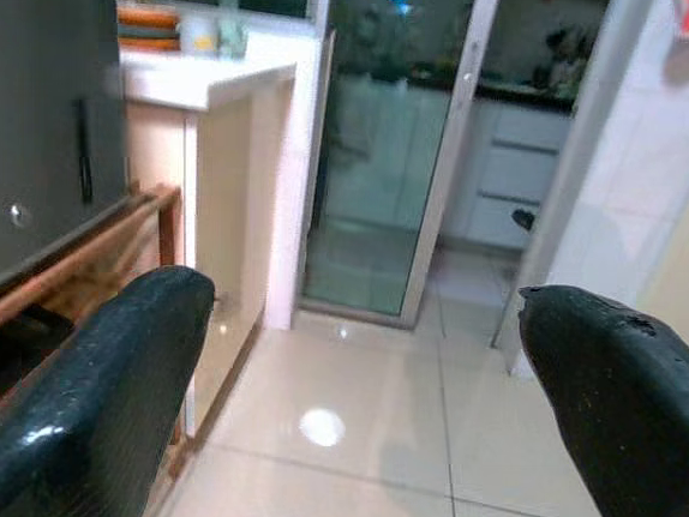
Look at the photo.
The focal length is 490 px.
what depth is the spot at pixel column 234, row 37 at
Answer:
102.1 centimeters
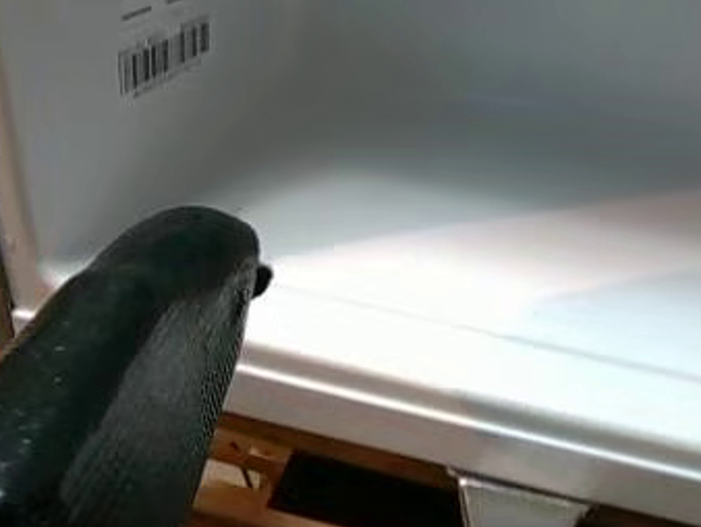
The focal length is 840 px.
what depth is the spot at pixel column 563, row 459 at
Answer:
24.9 centimeters
